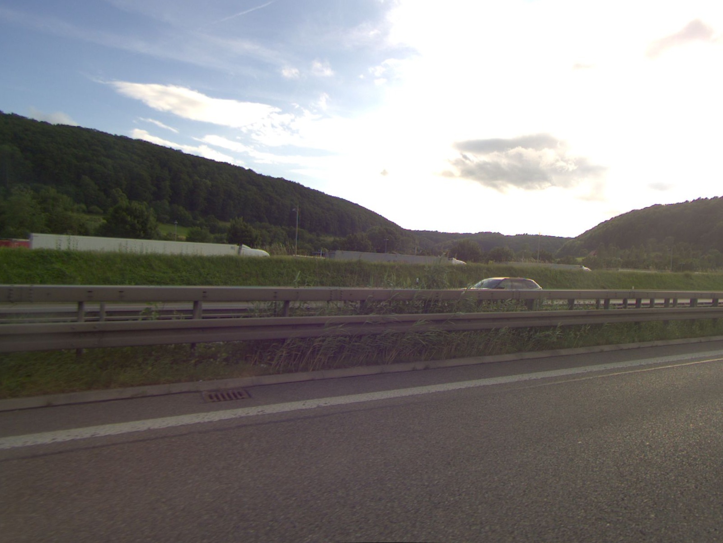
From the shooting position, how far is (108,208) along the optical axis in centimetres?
6409

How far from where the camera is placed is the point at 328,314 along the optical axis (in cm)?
699

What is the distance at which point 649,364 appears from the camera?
7493 millimetres

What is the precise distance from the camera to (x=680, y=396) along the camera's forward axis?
5507 mm

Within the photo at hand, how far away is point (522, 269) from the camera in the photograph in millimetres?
39113

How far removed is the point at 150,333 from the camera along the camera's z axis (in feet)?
19.5

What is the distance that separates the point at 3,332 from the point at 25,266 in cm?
2123

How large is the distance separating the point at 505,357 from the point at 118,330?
6.10 meters

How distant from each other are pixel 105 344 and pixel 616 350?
353 inches

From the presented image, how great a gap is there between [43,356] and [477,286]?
7512 millimetres

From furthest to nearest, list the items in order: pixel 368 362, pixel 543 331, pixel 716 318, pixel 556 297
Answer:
pixel 716 318 > pixel 556 297 > pixel 543 331 > pixel 368 362

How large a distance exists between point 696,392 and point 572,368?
178 cm

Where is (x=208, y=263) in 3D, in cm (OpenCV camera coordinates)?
(-891, -45, 2690)

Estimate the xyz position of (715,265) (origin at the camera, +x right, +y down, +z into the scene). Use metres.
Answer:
(50.13, -0.85, 59.59)

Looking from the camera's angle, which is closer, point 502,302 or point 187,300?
point 187,300

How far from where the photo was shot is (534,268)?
131ft

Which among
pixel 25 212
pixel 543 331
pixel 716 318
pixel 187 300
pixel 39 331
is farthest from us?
pixel 25 212

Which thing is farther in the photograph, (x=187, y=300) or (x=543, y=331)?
(x=543, y=331)

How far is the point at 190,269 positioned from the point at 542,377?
2335 cm

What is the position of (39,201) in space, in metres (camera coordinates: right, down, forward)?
(-36.88, -7.70, 54.09)

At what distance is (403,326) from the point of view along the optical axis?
24.8ft

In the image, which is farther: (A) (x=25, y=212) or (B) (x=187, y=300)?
(A) (x=25, y=212)

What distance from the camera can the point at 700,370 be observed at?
23.2 ft
